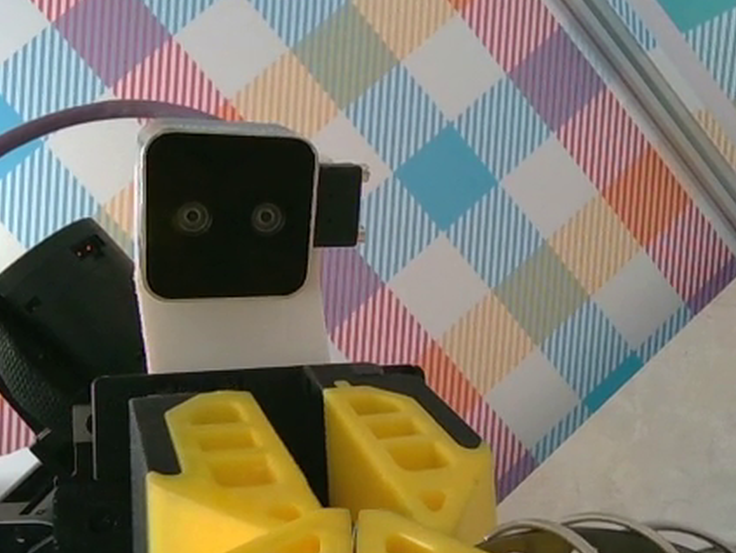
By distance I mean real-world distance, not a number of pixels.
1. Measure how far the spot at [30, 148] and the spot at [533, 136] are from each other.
Roughly 550 mm
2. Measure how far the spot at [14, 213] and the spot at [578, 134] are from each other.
Roughly 629 mm
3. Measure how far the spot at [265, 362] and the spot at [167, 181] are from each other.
Roughly 54 mm
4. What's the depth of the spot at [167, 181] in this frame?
Roughly 162 mm
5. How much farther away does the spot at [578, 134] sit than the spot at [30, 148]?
Roughly 107 mm
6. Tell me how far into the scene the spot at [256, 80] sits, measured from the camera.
Roughly 736 mm
